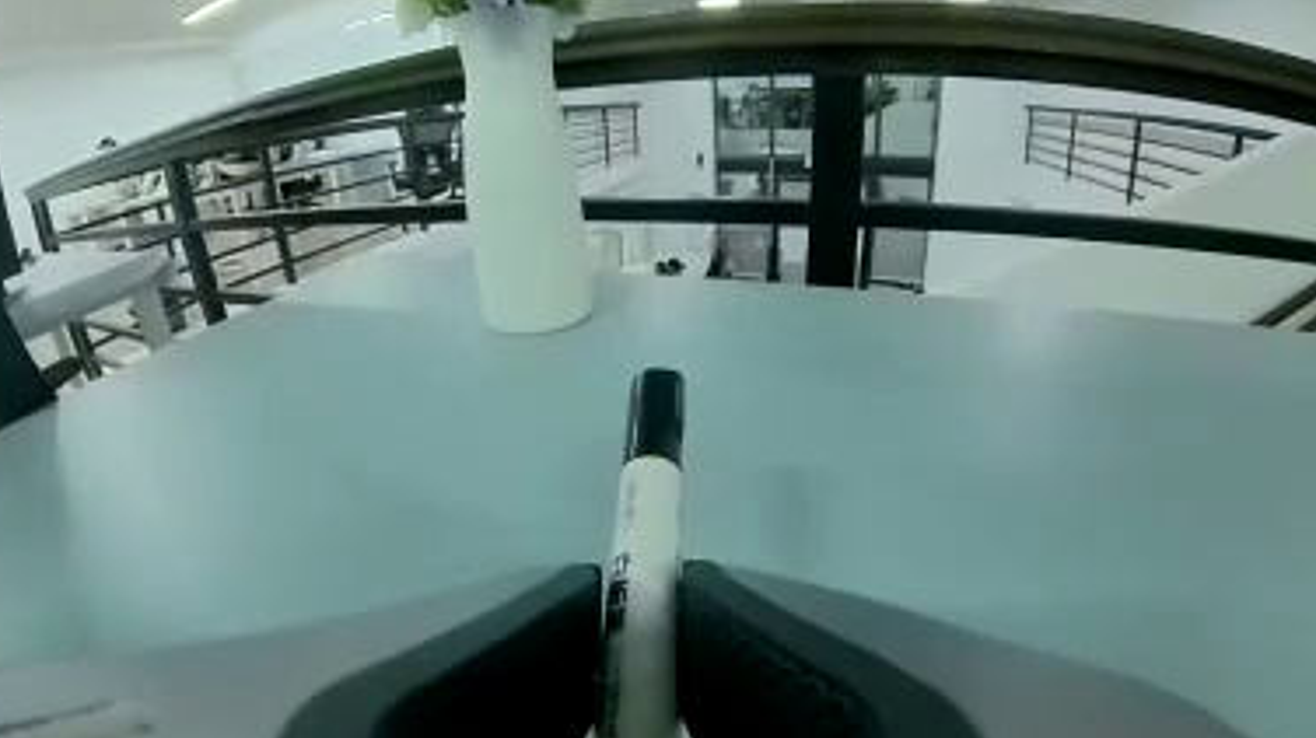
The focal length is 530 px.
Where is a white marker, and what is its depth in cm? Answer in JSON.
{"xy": [635, 610], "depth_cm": 10.7}
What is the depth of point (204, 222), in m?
1.051
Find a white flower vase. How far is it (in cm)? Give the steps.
Pixel: (519, 173)
Opposite edges: (462, 176), (573, 166)
Size in pixels = sqrt((573 - 462)**2 + (176 - 166)**2) = 111 px
True size ~ 8.6 cm
Distance = focal length * true size / size in pixels = 530 * 8.6 / 111 = 41.1 cm
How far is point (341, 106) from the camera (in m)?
0.775
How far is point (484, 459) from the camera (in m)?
0.261
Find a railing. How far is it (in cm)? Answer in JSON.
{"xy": [1132, 155], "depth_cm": 364.5}
